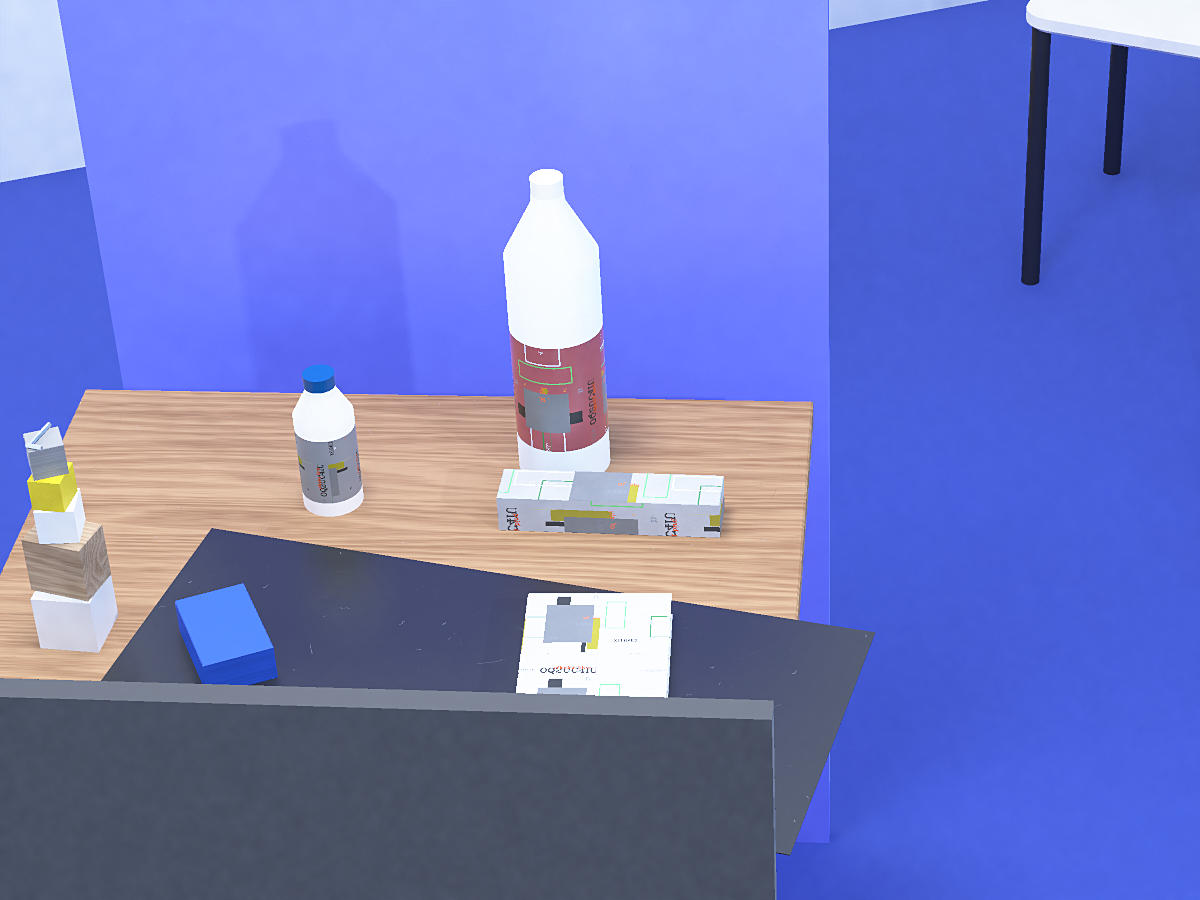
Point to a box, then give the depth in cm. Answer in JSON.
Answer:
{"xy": [226, 637], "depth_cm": 243.2}

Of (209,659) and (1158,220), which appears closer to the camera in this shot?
(209,659)

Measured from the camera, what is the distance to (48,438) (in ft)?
7.86

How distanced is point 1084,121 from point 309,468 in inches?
96.55

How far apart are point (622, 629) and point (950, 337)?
1856 millimetres

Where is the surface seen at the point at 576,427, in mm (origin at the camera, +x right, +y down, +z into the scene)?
(-22, -21, 2624)

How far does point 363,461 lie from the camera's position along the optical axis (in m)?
2.71

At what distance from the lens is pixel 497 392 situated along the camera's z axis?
2970 mm

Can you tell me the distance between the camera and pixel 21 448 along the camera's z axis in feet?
13.31

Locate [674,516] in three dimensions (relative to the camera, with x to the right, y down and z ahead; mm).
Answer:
(69, 61, 2571)

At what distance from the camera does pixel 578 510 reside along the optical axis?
258.1 cm

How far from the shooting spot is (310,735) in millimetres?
1886

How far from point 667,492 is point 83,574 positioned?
53.7 cm

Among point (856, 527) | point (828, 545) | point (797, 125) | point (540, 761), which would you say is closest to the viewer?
point (540, 761)

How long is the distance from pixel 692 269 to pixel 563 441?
31.7 cm

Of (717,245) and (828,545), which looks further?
(828,545)

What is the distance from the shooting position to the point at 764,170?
2785 millimetres

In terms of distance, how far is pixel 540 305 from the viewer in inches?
100.29
